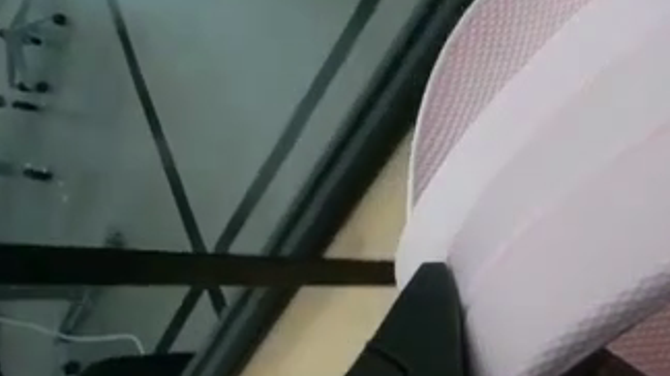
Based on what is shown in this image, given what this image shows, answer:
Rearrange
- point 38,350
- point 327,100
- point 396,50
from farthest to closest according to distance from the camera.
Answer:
point 38,350
point 327,100
point 396,50

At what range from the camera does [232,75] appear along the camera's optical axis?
2240 millimetres

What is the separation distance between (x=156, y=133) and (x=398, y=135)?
2501 millimetres

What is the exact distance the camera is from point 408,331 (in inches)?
3.18

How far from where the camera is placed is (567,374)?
0.067 metres

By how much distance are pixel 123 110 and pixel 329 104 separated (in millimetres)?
1495

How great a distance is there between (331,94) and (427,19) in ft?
5.001

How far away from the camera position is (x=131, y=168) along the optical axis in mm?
2834

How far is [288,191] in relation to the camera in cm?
190.1

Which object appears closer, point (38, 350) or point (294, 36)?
point (294, 36)

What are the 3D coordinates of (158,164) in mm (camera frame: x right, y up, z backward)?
(-657, 91, -2633)

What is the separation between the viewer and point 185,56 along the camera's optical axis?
254.9cm

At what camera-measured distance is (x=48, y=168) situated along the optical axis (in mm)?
3702

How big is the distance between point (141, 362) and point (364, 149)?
10.65 inches

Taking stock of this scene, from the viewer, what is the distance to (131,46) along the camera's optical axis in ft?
9.872

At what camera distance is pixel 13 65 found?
384.5 centimetres

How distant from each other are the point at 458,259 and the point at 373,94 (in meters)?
0.198

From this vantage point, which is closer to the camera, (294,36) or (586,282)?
(586,282)

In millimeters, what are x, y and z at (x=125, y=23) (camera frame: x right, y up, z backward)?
(-911, 725, -3078)

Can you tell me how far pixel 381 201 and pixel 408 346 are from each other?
0.228 m

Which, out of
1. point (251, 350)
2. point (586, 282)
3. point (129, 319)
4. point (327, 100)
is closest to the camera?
point (586, 282)

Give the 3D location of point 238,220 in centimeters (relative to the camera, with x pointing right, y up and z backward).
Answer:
(-28.6, -9.7, -210.0)
